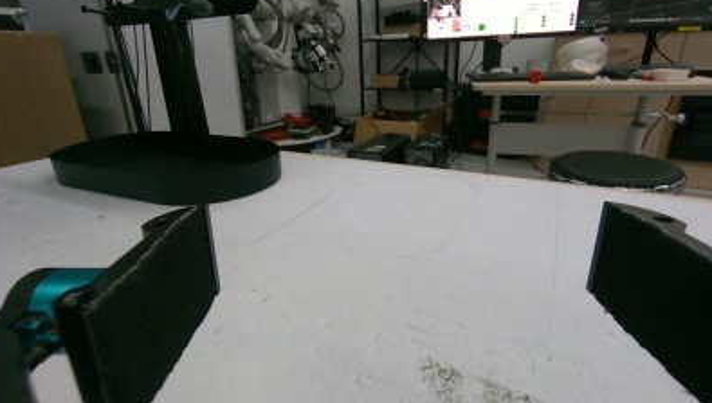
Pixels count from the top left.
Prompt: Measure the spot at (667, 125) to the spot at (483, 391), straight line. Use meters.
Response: around 2.427 meters

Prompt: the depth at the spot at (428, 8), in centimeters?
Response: around 160.5 centimeters

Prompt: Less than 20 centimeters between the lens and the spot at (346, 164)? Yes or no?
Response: no

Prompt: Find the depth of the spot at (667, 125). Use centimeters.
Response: around 197.3 centimeters

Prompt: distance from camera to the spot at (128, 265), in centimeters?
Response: around 6.4 centimeters

